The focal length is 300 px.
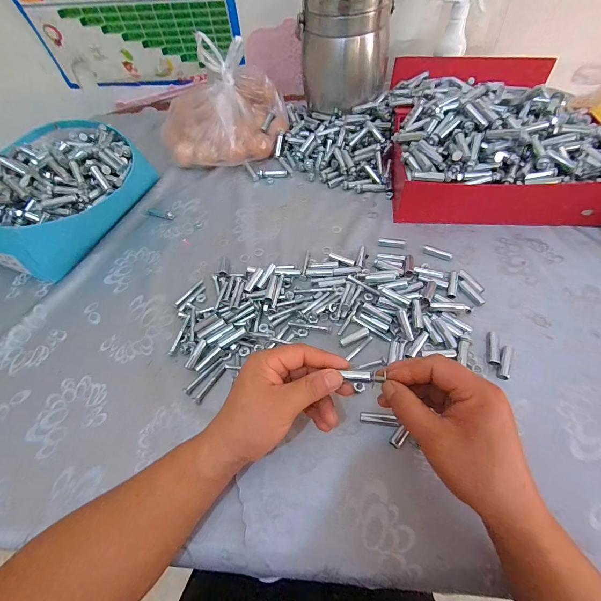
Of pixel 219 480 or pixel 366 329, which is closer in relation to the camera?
pixel 219 480

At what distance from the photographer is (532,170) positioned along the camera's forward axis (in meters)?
0.407

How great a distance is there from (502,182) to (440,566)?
0.442 metres

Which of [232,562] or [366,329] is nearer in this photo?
[232,562]

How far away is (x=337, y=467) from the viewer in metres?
0.307

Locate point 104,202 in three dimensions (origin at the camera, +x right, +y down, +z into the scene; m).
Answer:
(-0.296, -0.149, 0.458)

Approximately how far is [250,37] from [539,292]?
76.9cm

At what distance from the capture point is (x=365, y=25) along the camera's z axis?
0.508 metres

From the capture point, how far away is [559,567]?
19.3 centimetres

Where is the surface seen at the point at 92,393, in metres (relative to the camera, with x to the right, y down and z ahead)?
(-0.255, 0.113, 0.372)

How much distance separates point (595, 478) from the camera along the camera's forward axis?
0.286 meters

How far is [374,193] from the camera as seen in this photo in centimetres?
52.3

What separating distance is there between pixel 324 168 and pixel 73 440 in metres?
0.542

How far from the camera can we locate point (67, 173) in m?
0.442

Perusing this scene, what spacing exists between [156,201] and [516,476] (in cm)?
61.5

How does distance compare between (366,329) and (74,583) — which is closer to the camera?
(74,583)

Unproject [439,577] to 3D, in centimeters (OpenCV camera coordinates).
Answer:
(11.9, 23.7, 26.0)

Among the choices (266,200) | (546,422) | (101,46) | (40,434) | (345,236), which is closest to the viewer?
(546,422)

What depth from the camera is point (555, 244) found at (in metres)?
0.436

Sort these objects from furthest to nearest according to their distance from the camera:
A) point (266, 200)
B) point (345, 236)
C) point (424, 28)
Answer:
point (424, 28)
point (266, 200)
point (345, 236)

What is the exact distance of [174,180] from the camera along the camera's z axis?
1.934ft

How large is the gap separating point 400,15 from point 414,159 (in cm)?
39.6

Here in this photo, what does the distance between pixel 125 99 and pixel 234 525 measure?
0.948 meters
